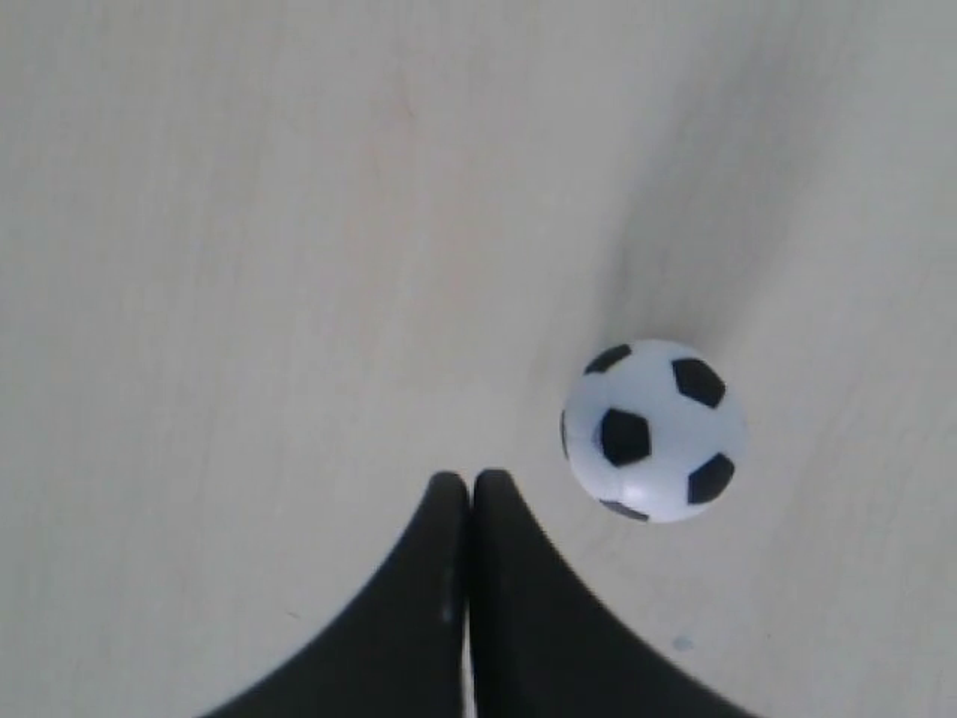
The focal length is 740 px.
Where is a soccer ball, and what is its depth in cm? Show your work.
Pixel: (652, 422)
Edges: (587, 368), (716, 497)
Apparent size = sqrt((716 - 587)**2 + (497 - 368)**2) = 182 px
Physical size ~ 3.2 cm
Depth = focal length * physical size / apparent size = 740 * 3.2 / 182 = 13.0 cm
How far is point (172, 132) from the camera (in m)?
0.15
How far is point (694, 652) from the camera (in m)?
0.17
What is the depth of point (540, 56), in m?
0.14
